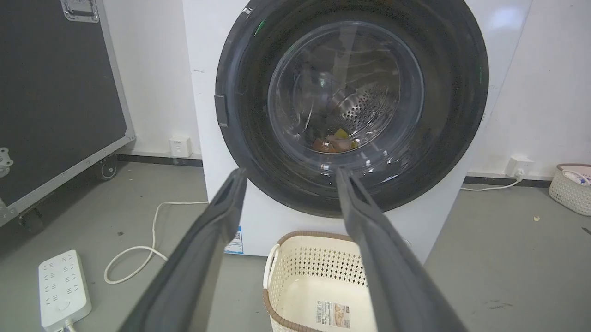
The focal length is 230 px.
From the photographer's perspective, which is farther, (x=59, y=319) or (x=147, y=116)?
(x=147, y=116)

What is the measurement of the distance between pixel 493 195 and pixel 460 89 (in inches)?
37.70

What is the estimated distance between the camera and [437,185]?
52.3cm

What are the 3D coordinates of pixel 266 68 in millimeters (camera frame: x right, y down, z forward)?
(-53, -178, 435)

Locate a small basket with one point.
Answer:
(572,186)

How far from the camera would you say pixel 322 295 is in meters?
0.597

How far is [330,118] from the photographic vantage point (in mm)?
509

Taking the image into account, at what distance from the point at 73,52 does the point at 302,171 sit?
37.73 inches

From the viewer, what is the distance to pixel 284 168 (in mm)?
506

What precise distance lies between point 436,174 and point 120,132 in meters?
1.279

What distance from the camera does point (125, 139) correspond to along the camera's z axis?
1087 millimetres

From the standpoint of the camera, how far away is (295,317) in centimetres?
54.4

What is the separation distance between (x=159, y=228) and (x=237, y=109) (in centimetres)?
61.7

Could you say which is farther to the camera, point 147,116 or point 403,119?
point 147,116

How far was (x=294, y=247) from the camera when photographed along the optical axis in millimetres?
601

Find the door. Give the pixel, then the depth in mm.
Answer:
(455,92), 400 mm

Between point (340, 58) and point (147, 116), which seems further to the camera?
point (147, 116)

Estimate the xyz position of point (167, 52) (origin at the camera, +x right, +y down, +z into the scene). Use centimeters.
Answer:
(-54.4, -46.7, 95.7)

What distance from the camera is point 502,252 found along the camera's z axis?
2.428ft
